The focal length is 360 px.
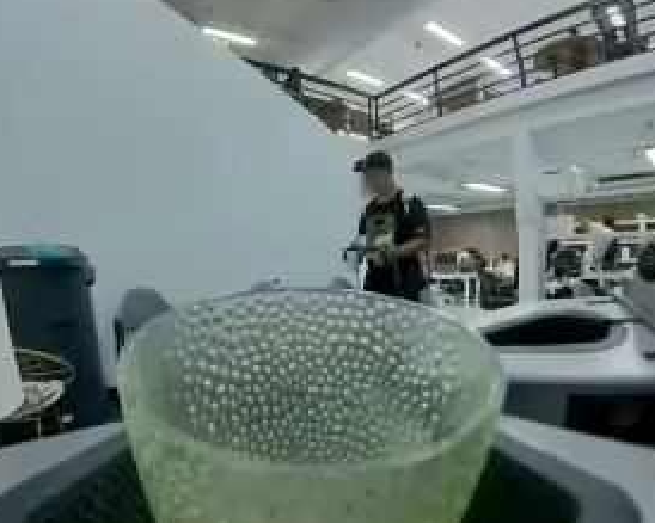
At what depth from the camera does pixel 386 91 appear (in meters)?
5.940

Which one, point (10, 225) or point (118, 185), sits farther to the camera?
point (118, 185)

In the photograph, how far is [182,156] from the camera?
97.17 inches

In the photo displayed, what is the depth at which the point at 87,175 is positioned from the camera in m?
2.042

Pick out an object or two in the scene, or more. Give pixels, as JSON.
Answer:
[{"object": "cup", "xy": [307, 476]}]

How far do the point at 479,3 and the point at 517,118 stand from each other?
11.930 feet

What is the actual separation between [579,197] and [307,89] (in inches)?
166.39

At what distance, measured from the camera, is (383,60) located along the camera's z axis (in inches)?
302.14

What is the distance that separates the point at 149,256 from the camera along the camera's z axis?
2332mm

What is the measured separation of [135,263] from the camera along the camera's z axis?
2.264m

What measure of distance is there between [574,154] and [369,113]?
3.330 m

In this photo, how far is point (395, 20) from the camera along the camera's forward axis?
18.618 feet

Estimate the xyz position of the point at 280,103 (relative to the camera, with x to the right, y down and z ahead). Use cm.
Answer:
(-40.4, -142.0, 303.8)

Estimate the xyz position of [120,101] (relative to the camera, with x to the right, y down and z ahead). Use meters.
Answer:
(-1.441, -1.133, 2.153)

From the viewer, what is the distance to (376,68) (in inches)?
313.61

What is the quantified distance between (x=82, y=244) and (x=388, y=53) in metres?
7.670

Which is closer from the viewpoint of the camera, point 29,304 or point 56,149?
point 29,304
